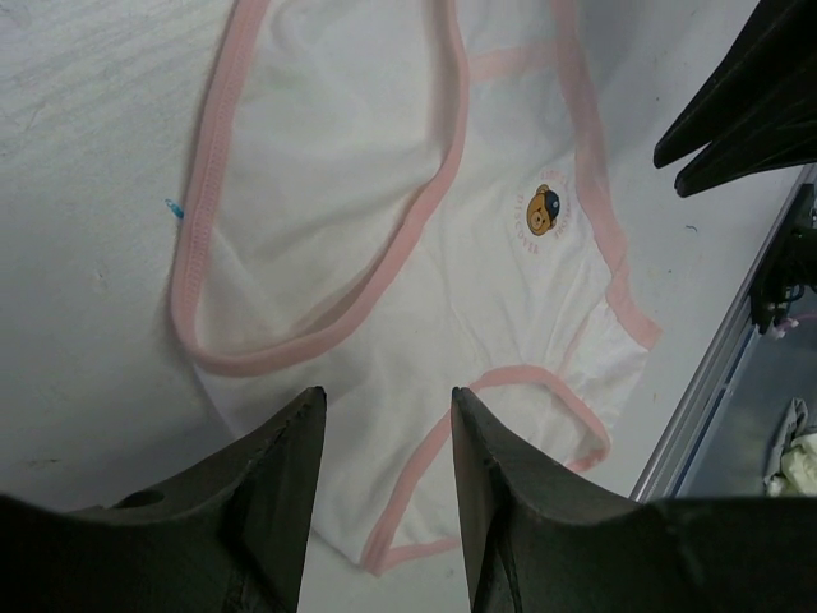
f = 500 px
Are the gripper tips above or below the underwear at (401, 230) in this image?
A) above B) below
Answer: B
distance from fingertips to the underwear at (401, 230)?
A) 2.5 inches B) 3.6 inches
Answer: A
